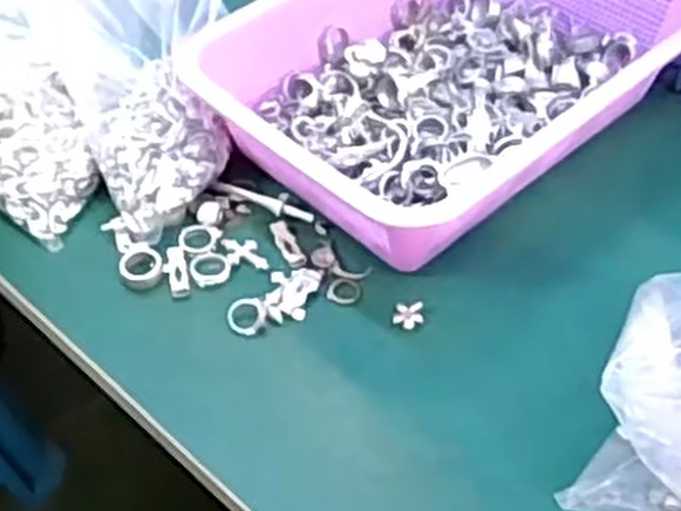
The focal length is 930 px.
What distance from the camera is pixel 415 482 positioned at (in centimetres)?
48.5

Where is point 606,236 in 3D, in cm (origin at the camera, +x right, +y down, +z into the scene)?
(16.7, -1.2, 59.9)

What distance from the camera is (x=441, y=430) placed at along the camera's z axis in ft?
1.62

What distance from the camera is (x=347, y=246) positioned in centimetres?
58.4

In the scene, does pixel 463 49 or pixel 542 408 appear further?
pixel 463 49

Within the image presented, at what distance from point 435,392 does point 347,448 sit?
56 mm

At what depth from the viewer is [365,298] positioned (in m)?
0.55

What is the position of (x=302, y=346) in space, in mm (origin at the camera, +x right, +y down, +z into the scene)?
(-22, 52, 534)

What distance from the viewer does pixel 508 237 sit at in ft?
1.92

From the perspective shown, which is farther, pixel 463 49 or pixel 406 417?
pixel 463 49

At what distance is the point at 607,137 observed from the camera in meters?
0.65

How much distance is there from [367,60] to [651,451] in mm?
341

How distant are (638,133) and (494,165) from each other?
6.36 inches

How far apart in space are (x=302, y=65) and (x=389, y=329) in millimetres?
215

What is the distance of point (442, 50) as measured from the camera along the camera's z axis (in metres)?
0.68

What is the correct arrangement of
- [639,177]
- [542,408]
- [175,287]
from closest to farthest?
[542,408] → [175,287] → [639,177]

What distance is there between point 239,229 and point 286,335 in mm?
86

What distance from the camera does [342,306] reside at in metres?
0.55

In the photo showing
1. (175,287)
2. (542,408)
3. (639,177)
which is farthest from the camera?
(639,177)

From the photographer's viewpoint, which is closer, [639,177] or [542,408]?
[542,408]

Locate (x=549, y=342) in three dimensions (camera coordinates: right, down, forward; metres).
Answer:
(0.116, 0.049, 0.528)

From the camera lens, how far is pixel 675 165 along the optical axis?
2.098ft

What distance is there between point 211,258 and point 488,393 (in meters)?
0.18
